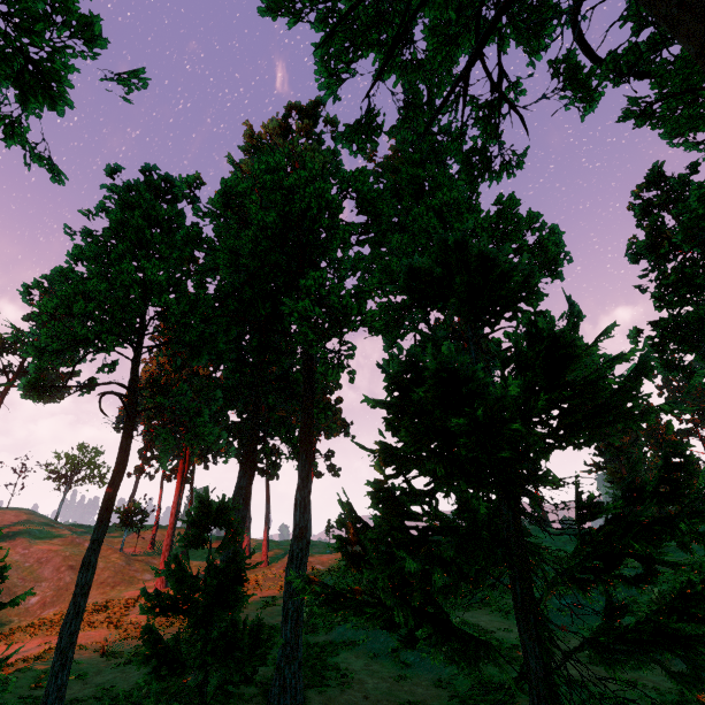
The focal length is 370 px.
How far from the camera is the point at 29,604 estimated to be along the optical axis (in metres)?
29.5

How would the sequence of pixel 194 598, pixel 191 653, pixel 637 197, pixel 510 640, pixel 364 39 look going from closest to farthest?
pixel 194 598, pixel 364 39, pixel 191 653, pixel 510 640, pixel 637 197

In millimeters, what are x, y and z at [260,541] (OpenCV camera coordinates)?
(-14634, 29952, 58260)

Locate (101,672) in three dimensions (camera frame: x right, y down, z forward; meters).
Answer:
(-11.39, 14.52, 16.57)

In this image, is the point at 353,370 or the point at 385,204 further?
the point at 385,204

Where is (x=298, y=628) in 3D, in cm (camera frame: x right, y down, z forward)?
(-184, 937, 1245)

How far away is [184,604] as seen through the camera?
857 cm

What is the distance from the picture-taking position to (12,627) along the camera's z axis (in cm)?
2659

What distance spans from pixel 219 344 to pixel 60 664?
12.5 m

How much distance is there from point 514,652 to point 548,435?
626 inches

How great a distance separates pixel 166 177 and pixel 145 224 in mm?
5296

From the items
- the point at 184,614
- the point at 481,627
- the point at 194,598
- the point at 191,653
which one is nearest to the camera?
the point at 184,614

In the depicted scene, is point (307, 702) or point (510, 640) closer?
point (307, 702)

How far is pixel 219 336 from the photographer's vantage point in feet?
56.9

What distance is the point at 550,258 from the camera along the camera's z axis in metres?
14.9

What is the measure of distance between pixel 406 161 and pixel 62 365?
54.2 feet

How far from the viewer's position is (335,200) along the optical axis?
1511 centimetres

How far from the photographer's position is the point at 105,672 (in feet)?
54.4

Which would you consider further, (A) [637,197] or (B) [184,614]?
(A) [637,197]

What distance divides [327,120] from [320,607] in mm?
24448

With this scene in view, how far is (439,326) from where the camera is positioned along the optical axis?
1626 centimetres

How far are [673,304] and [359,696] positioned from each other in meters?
21.7

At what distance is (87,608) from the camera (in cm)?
2709
